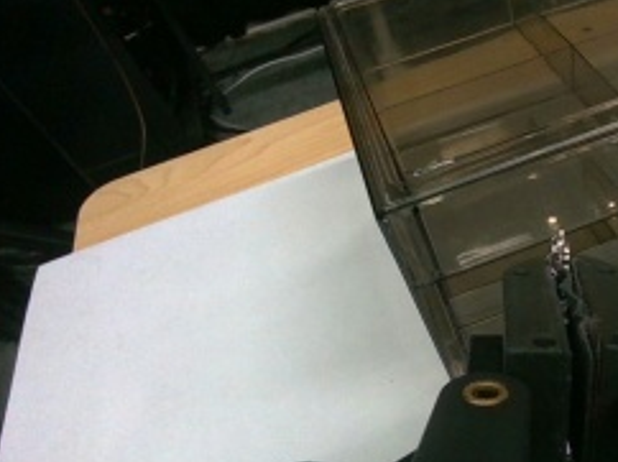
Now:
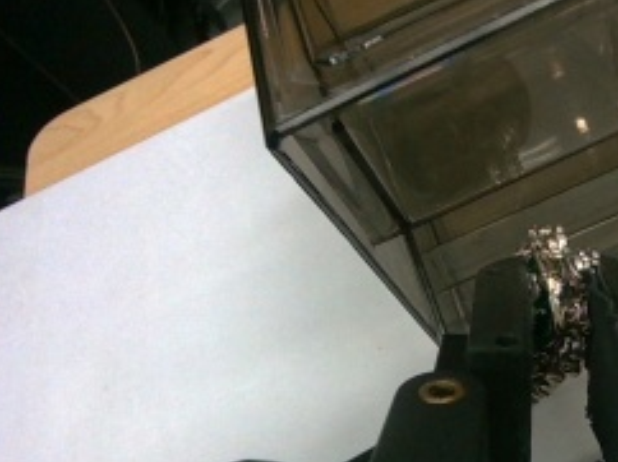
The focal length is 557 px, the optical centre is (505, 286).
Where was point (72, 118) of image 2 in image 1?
[122, 185]
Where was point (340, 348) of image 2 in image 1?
[360, 380]
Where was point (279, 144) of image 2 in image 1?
[383, 218]
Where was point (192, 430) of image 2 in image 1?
[230, 440]
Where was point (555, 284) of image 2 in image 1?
hidden
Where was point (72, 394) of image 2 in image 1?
[123, 409]
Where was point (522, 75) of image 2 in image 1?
[526, 188]
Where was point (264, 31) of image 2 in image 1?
[371, 151]
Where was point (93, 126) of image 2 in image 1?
[141, 192]
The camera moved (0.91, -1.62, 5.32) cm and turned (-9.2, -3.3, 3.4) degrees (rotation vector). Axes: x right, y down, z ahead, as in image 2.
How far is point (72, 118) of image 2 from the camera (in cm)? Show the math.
Match in image 1: (122, 185)
Lens distortion: small
Corrected for the turn = (122, 185) rotated by (9.2, 3.3, -3.4) degrees = (146, 117)
Disparity in x = 146 − 72 = 74 px
Pixels from centre = 146 − 505 = -359 px
Depth = (focal length × move right − pixels from centre × move ahead) ÷ disparity = (557 × 0.91 − (-359) × 5.32) ÷ 74 = (506.87 − (-1909.88)) ÷ 74 = 2416.75 ÷ 74 = 32.7 cm
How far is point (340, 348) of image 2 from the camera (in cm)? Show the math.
Match in image 1: (360, 380)
Lens distortion: small
Corrected for the turn = (360, 380) rotated by (9.2, 3.3, -3.4) degrees = (399, 296)
Disparity in x = 399 − 340 = 59 px
Pixels from centre = 399 − 505 = -106 px
Depth = (focal length × move right − pixels from centre × move ahead) ÷ disparity = (557 × 0.91 − (-106) × 5.32) ÷ 59 = (506.87 − (-563.92)) ÷ 59 = 1070.79 ÷ 59 = 18.1 cm
